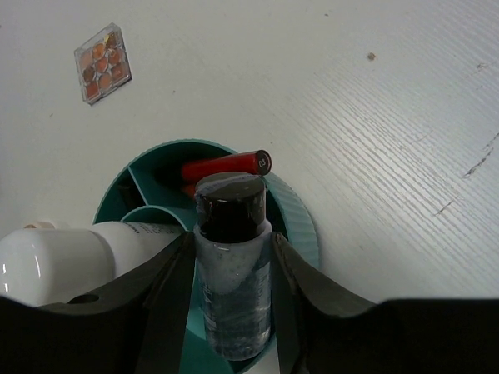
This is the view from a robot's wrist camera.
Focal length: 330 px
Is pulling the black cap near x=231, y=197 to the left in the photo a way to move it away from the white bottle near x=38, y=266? no
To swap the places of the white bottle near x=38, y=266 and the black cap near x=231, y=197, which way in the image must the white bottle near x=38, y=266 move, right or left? right
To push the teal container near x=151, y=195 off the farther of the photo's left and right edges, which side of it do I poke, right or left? left
